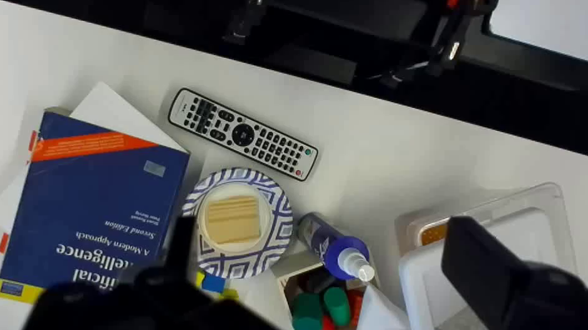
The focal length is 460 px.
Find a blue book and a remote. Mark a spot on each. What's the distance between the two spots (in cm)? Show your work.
Blue book: at (97, 206), depth ≈ 56.8 cm
Remote: at (242, 134), depth ≈ 60.6 cm
Difference across the image ≈ 20.3 cm
Depth difference = 60.6 - 56.8 = 3.8 cm
Total distance = √(difference across the image² + depth difference²) = √(20.3² + 3.8²) = 20.7 cm
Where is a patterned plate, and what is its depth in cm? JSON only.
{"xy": [236, 268], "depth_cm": 62.7}
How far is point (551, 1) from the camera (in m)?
0.576
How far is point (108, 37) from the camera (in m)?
0.584
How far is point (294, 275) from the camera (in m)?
0.639
